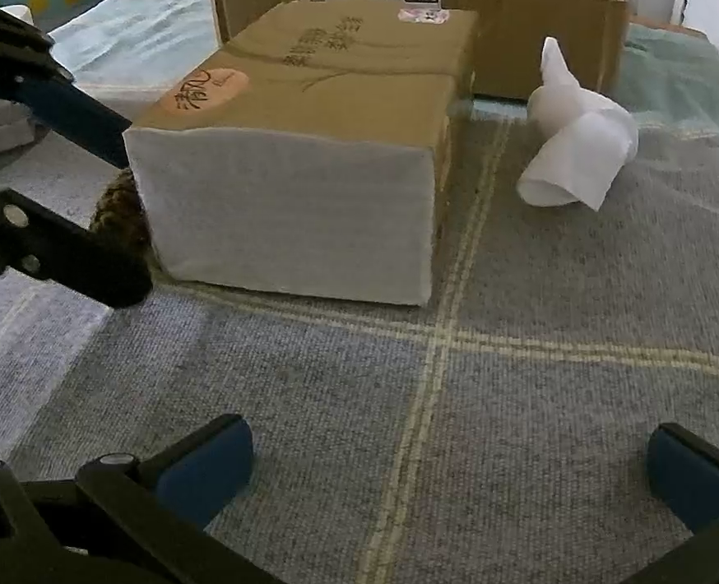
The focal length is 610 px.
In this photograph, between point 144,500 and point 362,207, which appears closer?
point 144,500

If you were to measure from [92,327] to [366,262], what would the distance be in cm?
9.6

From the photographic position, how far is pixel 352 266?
0.184 meters

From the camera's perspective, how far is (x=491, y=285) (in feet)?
0.652

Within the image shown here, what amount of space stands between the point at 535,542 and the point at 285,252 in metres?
0.110

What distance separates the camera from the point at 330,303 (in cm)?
19.8

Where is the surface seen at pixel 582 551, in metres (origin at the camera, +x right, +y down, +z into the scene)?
(0.050, 0.061, 0.128)

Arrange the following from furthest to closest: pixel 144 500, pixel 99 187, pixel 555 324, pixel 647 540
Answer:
1. pixel 99 187
2. pixel 555 324
3. pixel 647 540
4. pixel 144 500

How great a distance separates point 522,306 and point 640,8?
899mm

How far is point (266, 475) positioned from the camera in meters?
0.152

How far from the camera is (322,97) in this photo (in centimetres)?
17.6

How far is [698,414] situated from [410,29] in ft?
0.558

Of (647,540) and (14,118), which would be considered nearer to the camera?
(647,540)

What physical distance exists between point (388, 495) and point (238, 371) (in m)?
0.060

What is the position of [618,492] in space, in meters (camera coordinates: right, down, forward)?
(0.063, 0.051, 0.138)

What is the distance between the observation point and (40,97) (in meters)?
0.200

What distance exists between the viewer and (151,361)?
0.183m

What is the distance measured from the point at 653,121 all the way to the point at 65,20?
0.817 m

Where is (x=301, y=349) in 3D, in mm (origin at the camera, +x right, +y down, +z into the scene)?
(-18, 17, 184)

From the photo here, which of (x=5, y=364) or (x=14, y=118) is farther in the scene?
(x=14, y=118)

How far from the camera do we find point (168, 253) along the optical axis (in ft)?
0.661

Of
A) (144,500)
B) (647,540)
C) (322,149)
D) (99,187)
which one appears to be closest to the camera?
(144,500)

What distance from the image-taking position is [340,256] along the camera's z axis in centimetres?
18.3
